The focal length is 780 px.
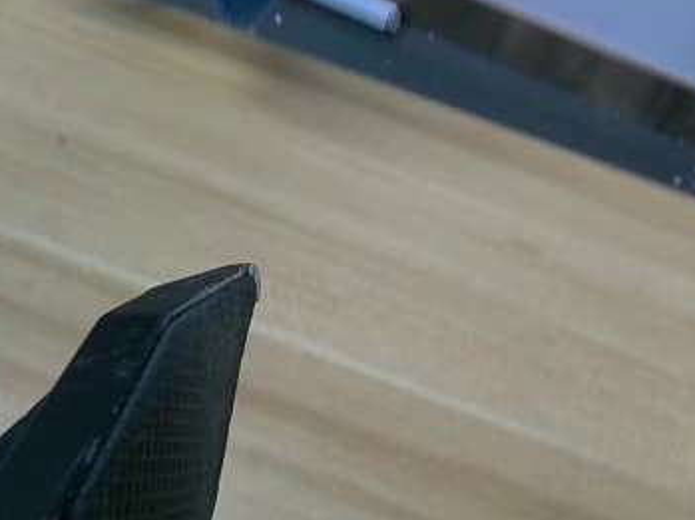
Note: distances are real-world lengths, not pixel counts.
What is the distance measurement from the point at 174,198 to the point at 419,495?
0.386 ft

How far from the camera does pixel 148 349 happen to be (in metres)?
0.077

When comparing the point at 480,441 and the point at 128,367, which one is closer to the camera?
the point at 128,367

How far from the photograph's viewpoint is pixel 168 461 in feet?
0.252

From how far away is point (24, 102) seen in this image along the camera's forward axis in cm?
26.7

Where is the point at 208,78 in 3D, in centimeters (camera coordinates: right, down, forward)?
(-4.9, -6.5, 28.2)

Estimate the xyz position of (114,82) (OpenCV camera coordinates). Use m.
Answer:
(-0.079, -0.061, 0.277)

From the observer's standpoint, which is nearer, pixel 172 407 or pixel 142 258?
pixel 172 407

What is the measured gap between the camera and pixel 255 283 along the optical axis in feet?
0.371

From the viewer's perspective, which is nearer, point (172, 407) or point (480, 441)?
point (172, 407)

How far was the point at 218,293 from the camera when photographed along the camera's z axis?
9.4 centimetres

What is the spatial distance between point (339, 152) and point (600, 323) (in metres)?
0.105

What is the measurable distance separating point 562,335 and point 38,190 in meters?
0.166

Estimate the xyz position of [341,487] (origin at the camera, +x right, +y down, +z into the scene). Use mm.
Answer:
(-1, 60, 214)

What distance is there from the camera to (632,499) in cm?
21.2

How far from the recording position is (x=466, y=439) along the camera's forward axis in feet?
0.729

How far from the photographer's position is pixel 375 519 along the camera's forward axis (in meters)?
0.210

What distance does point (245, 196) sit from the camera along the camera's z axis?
0.257 metres

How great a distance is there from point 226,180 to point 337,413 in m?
0.086

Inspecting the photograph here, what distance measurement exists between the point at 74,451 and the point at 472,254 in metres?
0.196

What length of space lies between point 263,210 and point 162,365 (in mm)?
180
